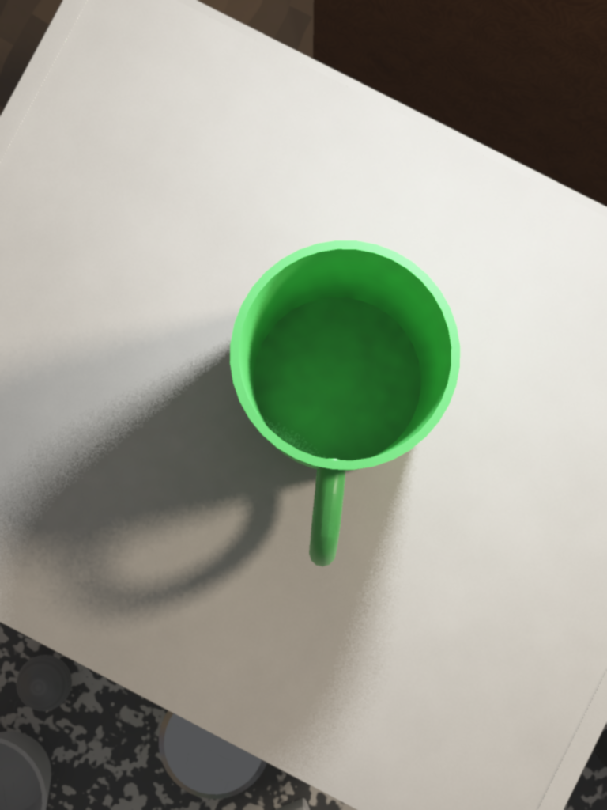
estimated depth of the mug at (344,365) ... 51 centimeters
the ball at (43,683) depth from viewpoint ... 84 centimeters
depth order point (83,606) vs point (566,137) - farther ... point (566,137)
